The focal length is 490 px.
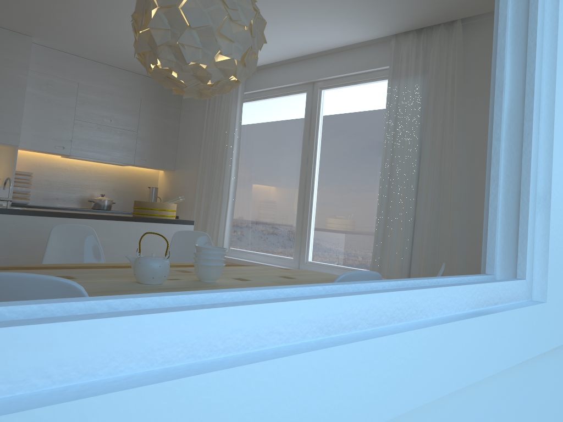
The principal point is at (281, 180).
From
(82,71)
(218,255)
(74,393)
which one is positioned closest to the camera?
(74,393)

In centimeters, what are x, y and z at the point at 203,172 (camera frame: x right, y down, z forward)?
(-96, -9, 598)

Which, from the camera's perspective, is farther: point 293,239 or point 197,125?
point 197,125

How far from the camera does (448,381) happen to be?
44 centimetres

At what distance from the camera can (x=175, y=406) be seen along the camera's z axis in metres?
0.23

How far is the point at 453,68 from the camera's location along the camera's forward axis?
12.6 ft

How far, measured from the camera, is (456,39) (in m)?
3.85

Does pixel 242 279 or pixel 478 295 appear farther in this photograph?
pixel 242 279

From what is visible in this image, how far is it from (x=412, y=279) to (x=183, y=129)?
6212 mm

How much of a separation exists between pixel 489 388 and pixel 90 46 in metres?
5.44

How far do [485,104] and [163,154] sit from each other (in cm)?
415

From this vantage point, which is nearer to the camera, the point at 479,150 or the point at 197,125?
the point at 479,150

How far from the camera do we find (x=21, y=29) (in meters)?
4.89

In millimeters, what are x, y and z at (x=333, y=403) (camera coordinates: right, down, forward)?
(34, 148, 322)

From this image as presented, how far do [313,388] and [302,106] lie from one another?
4.93 m

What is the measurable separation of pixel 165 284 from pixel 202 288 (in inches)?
6.2

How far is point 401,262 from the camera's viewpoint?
3.86 meters

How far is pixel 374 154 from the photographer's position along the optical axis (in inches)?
175

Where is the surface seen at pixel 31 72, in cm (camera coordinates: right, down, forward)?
(-270, -117, 526)

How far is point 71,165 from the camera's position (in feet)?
19.6

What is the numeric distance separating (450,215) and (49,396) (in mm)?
3775

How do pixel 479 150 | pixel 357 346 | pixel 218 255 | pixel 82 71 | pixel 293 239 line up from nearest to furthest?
pixel 357 346
pixel 218 255
pixel 479 150
pixel 293 239
pixel 82 71

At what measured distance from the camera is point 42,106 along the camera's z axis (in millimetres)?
5344
